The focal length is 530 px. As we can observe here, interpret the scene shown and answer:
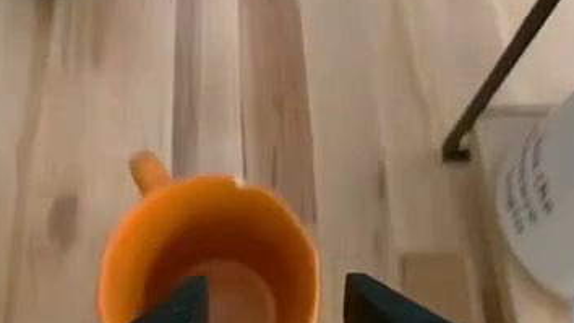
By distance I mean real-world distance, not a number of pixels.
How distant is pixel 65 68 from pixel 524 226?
0.957 ft

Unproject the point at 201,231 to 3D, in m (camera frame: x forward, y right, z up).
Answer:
(0.251, -0.042, -0.034)

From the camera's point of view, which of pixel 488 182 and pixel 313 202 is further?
pixel 313 202

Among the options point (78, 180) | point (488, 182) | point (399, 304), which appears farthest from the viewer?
point (78, 180)

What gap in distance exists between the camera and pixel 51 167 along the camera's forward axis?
0.318 meters

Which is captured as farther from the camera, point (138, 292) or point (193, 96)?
point (193, 96)

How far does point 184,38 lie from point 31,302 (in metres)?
0.200

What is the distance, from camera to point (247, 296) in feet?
0.932

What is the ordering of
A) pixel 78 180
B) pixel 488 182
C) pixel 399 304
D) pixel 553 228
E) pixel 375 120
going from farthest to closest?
pixel 375 120 > pixel 78 180 > pixel 488 182 > pixel 553 228 > pixel 399 304

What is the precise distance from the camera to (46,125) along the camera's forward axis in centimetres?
33.0

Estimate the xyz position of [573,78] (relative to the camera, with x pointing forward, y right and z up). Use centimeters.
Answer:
(36.7, 18.5, 5.3)

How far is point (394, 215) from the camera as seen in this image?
1.044 ft

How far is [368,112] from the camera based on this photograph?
347 mm

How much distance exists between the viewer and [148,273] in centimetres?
24.0

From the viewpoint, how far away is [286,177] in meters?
0.324

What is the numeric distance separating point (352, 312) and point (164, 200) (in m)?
0.133

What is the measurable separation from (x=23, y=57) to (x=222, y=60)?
0.138 m

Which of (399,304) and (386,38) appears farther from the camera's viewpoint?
(386,38)

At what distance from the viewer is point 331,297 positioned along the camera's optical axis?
295mm

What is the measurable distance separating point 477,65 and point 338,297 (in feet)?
0.605

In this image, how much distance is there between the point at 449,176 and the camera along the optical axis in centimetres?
33.1

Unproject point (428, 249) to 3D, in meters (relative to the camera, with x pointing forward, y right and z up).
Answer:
(0.310, 0.081, -0.051)

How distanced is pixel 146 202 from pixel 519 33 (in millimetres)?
177
